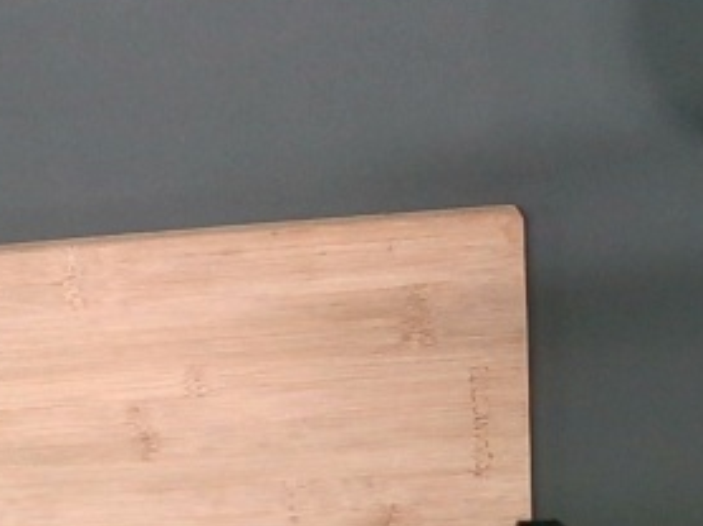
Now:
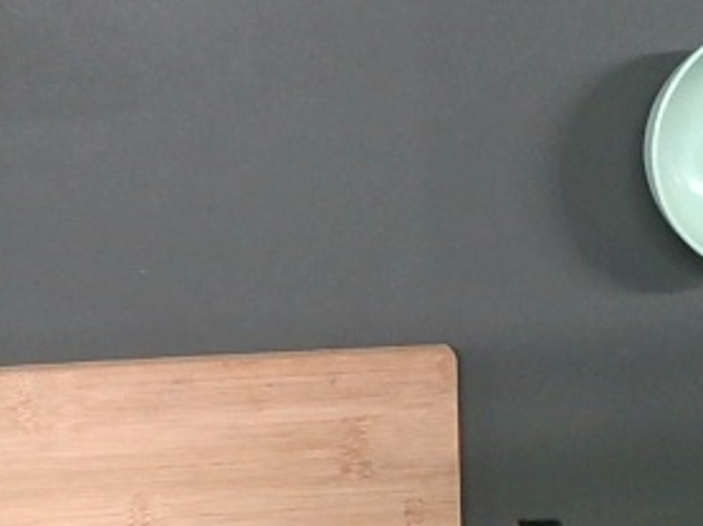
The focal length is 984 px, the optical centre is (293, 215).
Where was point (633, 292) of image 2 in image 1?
out of view
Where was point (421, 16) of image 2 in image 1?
out of view
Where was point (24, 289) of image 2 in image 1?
[60, 161]
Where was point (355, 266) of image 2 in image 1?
[411, 124]
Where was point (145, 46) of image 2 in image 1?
out of view
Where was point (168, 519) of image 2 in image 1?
[224, 390]
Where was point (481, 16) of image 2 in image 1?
out of view
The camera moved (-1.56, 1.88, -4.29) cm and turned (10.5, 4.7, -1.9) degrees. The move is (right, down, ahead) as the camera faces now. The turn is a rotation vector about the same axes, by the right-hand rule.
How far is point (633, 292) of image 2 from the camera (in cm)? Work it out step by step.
Match in image 1: out of view, so can't triangulate
Depth by eye ≈ 56.1 cm
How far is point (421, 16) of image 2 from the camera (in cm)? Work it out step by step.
Match in image 1: out of view, so can't triangulate
Depth by eye ≈ 54.1 cm
